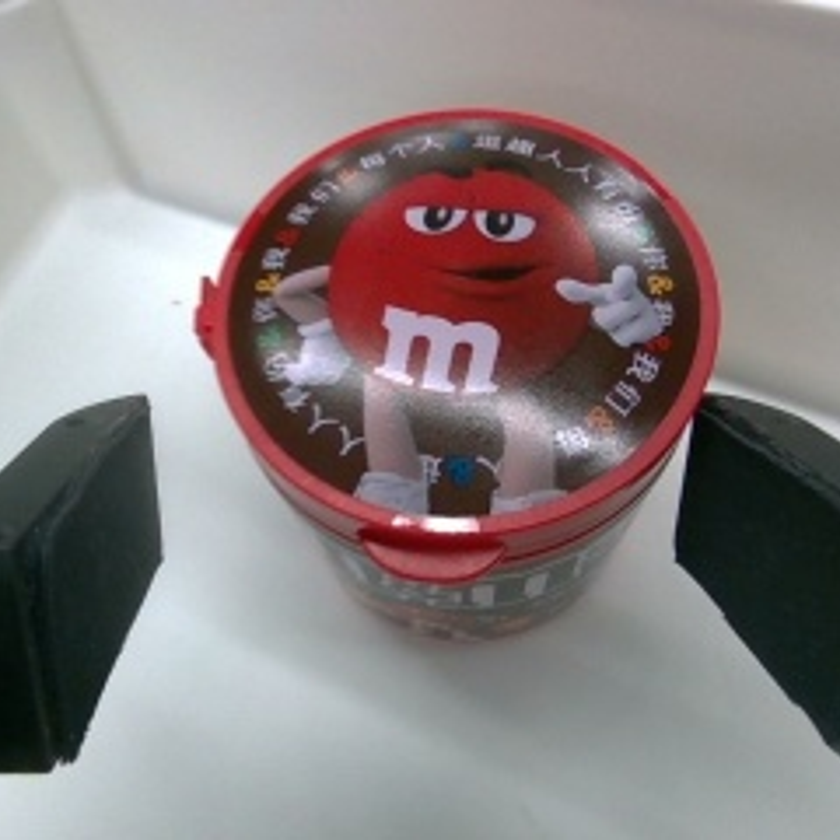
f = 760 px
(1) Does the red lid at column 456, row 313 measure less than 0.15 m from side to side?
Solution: Yes.
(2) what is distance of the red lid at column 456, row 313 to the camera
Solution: Approx. 93 mm.
